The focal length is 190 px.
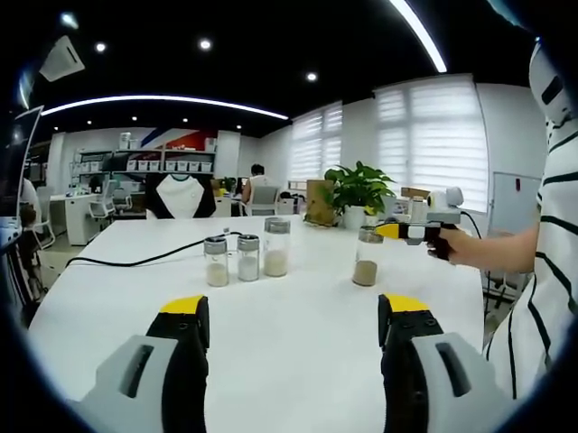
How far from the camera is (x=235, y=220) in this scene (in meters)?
0.999

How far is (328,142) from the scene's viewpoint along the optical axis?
11.070 ft

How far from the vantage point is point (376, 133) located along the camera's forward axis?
8.177ft

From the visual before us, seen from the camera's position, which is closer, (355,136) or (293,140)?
(355,136)

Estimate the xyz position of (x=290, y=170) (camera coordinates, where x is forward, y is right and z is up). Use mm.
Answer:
(4378, -118, 1036)

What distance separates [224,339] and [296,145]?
4358 mm

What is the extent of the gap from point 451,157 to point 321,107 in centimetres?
270.1

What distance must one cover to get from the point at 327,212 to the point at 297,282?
67.7cm

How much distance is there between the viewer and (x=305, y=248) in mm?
611

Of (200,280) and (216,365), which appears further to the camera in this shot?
(200,280)

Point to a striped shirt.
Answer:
(553, 225)

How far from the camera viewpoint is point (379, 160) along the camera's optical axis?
248.6 cm

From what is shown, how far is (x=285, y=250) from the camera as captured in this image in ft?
1.305

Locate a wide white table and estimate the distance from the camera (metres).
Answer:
(298, 316), 0.262 metres

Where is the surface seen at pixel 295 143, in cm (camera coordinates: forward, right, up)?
(420.6, 0.9, 163.4)

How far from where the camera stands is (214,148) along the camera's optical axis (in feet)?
15.006

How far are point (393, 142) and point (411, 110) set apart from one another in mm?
578

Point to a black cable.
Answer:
(135, 263)

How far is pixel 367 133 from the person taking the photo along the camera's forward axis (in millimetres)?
2617

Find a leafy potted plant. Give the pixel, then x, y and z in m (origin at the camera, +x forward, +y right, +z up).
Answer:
[358,191], at (0.881, 0.309, 0.109)

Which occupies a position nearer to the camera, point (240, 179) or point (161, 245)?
point (161, 245)
